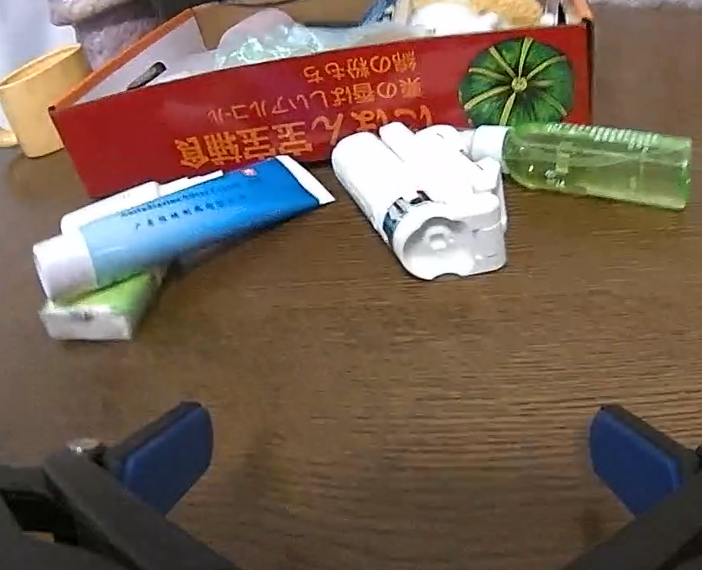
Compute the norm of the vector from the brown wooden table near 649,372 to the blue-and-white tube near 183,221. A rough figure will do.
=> The distance is about 20 cm.
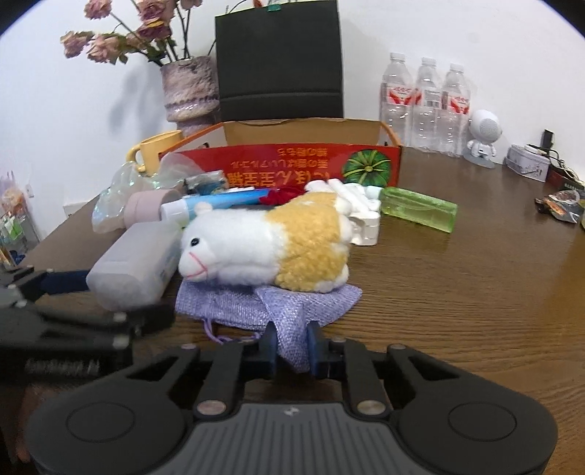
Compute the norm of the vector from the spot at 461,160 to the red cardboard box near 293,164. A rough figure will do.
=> The distance is about 43 cm.
